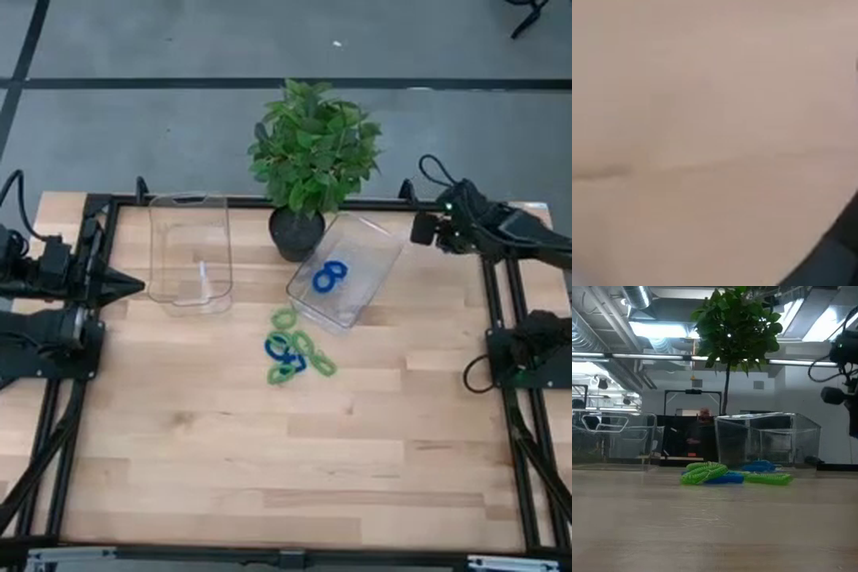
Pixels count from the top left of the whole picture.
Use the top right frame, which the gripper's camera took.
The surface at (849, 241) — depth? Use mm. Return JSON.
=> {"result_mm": 72}
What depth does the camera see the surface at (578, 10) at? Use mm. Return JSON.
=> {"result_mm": 233}
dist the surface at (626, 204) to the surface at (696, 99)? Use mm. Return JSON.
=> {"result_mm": 41}
